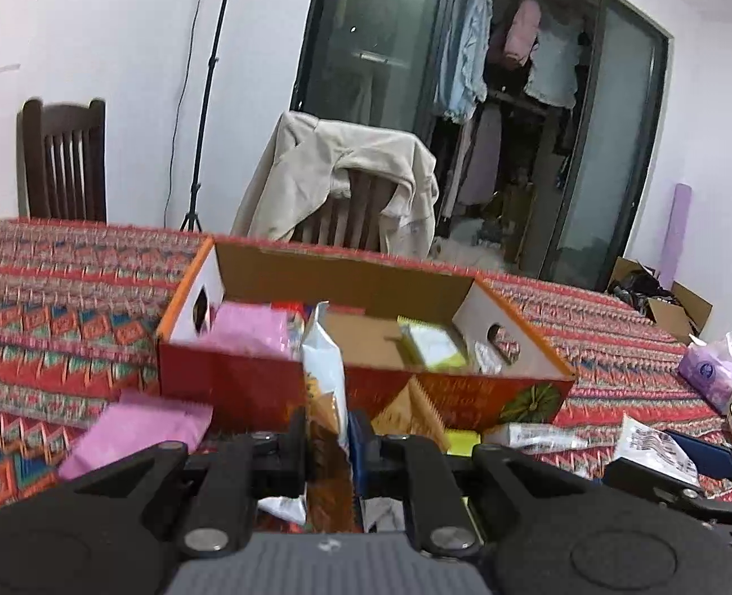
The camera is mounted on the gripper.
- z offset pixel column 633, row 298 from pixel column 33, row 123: 1.73 metres
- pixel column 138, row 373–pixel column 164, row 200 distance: 1.57 metres
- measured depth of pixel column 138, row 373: 0.31 metres
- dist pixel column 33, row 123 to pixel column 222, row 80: 1.14 metres
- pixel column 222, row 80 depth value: 1.56 metres
